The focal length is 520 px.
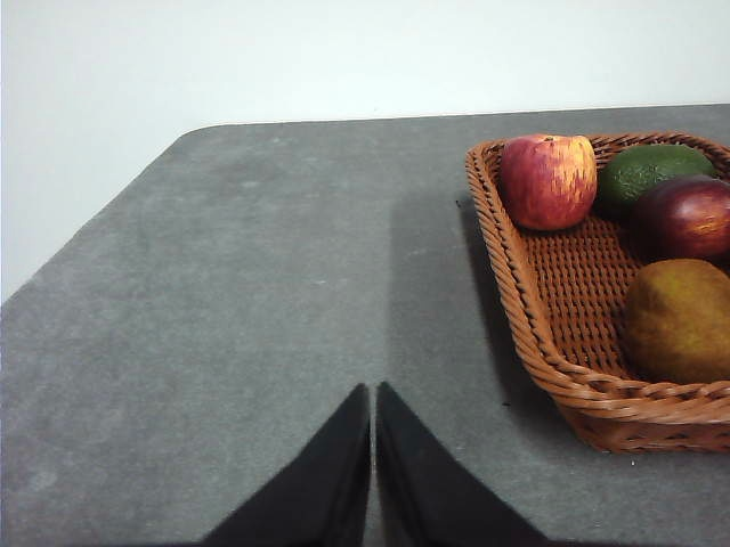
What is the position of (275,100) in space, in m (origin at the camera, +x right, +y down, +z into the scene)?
(-0.131, -0.231, 0.691)

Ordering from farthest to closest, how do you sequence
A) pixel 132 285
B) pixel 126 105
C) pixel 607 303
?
1. pixel 126 105
2. pixel 132 285
3. pixel 607 303

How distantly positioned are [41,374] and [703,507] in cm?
34.7

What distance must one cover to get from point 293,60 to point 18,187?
0.447m

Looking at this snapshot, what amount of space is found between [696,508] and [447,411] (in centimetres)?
11.3

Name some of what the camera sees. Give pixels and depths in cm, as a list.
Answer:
- red-and-yellow apple (548, 181): 36.1 cm
- dark red fruit (690, 218): 31.9 cm
- dark green fruit (649, 171): 36.9 cm

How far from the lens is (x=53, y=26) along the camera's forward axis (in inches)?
25.56

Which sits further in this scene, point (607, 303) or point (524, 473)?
point (607, 303)

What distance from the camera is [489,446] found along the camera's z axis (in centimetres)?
25.0

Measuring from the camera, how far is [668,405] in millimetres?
191

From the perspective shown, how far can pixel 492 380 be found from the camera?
286 millimetres

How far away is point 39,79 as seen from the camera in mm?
681

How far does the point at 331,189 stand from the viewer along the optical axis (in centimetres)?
51.4

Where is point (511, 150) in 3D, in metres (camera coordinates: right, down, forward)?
(0.102, -0.091, 0.384)

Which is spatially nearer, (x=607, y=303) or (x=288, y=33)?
(x=607, y=303)

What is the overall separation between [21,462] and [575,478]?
0.264 meters

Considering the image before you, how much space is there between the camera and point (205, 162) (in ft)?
2.006

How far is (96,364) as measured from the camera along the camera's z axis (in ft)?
1.021
